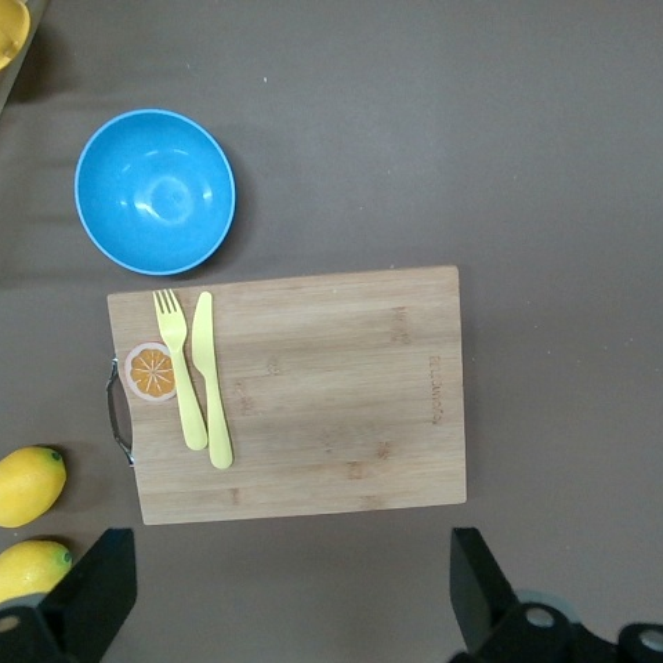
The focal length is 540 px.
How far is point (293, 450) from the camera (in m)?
0.527
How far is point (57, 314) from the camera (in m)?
0.517
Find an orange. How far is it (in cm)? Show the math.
Pixel: (149, 376)
Endpoints: (143, 343), (153, 401)
Size in pixels = √((153 - 143)² + (401 - 343)²) = 59 px
Actual size ≈ 5.7 cm
Depth = focal length × actual size / size in pixels = 540 × 5.7 / 59 = 52.2 cm
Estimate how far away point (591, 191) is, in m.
0.492
